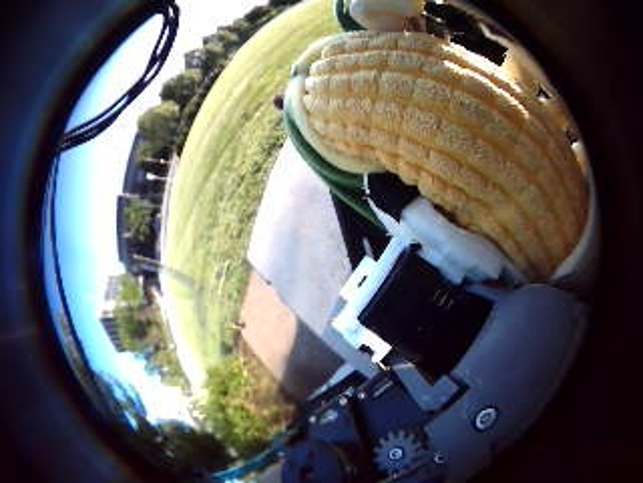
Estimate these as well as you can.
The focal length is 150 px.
the spot at pixel (252, 351) vs the spot at pixel (228, 157) farther = spot at pixel (228, 157)
the spot at pixel (252, 351) ↔ the spot at pixel (228, 157) distance (meters) = 2.57
the spot at pixel (286, 355) depth estimate (meters) = 1.17
